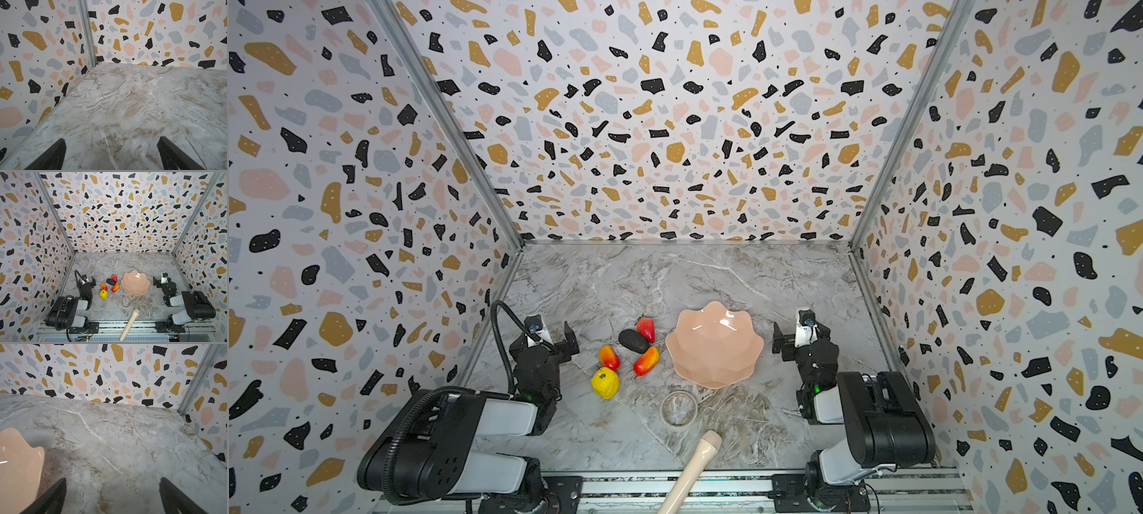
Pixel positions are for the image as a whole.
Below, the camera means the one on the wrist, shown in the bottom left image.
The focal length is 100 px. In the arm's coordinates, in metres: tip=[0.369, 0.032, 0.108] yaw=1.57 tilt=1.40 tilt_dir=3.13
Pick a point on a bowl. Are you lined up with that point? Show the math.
Bowl: pixel (8, 461)
Going straight down, the gripper lands at: (108, 513)
Error right in the image ≈ -0.191 m
Error up in the image ≈ 0.065 m
Image right, in the arm's axes = (cos(yaw), sin(yaw)) = (cos(1.57), sin(1.57)) = (0.001, 1.000)
Image up, in the arm's axes = (-sin(yaw), cos(yaw)) = (-1.000, 0.001)
Move = error right × image right + error up × image up = -0.191 × (0.001, 1.000) + 0.065 × (-1.000, 0.001) = (-0.065, -0.191) m
New position = tip + move = (0.369, 0.032) + (-0.065, -0.191) = (0.304, -0.159) m
Distance to move = √((-0.065)² + (-0.191)²) = 0.202 m
Lined up (within 0.02 m)? 0.202 ≥ 0.02, so no
